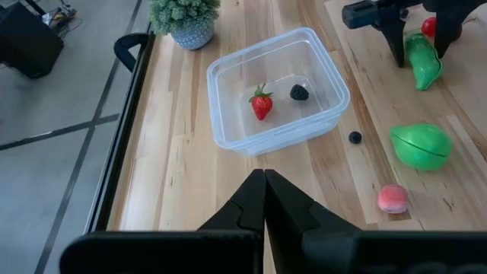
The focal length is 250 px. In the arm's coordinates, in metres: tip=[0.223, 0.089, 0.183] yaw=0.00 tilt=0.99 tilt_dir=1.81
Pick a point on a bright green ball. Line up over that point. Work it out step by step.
Bright green ball: pixel (421, 146)
Where the gripper would land: (317, 254)
Offset right in the picture: about 0.118 m
Offset up in the picture: about 0.084 m
Picture right, in the arm's axes = (cos(yaw), sin(yaw)) = (cos(0.00), sin(0.00)) = (1.000, 0.000)
Picture up, in the arm's axes = (-sin(yaw), cos(yaw)) = (0.000, 1.000)
Move = offset right * picture right + offset up * picture up = 0.118 * (1.000, 0.000) + 0.084 * (0.000, 1.000) = (0.118, 0.084) m
New position = tip + move = (0.223, 0.089) + (0.118, 0.084) = (0.341, 0.173) m
Length of the move = sqrt(0.118^2 + 0.084^2) = 0.145 m
Lined up already (within 0.02 m)? 0.145 >= 0.02, so no
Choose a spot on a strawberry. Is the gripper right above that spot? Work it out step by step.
Strawberry: pixel (261, 104)
Where the gripper would land: (317, 254)
Offset right in the picture: about -0.045 m
Offset up in the picture: about 0.196 m
Picture right, in the arm's axes = (cos(yaw), sin(yaw)) = (cos(0.00), sin(0.00)) = (1.000, 0.000)
Picture up, in the arm's axes = (-sin(yaw), cos(yaw)) = (0.000, 1.000)
Move = offset right * picture right + offset up * picture up = -0.045 * (1.000, 0.000) + 0.196 * (0.000, 1.000) = (-0.045, 0.196) m
New position = tip + move = (0.223, 0.089) + (-0.045, 0.196) = (0.178, 0.285) m
Length of the move = sqrt((-0.045)^2 + 0.196^2) = 0.201 m
Lined up (within 0.02 m)? 0.201 >= 0.02, so no
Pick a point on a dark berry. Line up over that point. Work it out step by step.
Dark berry: pixel (299, 92)
Where the gripper would land: (317, 254)
Offset right in the picture: about 0.010 m (measured in the arm's xy plane; from this camera angle, the point appears left of the landing spot)
Offset up in the picture: about 0.213 m
Picture right, in the arm's axes = (cos(yaw), sin(yaw)) = (cos(0.00), sin(0.00)) = (1.000, 0.000)
Picture up, in the arm's axes = (-sin(yaw), cos(yaw)) = (0.000, 1.000)
Move = offset right * picture right + offset up * picture up = 0.010 * (1.000, 0.000) + 0.213 * (0.000, 1.000) = (0.010, 0.213) m
New position = tip + move = (0.223, 0.089) + (0.010, 0.213) = (0.233, 0.302) m
Length of the move = sqrt(0.010^2 + 0.213^2) = 0.213 m
Lined up already (within 0.02 m)? 0.213 >= 0.02, so no
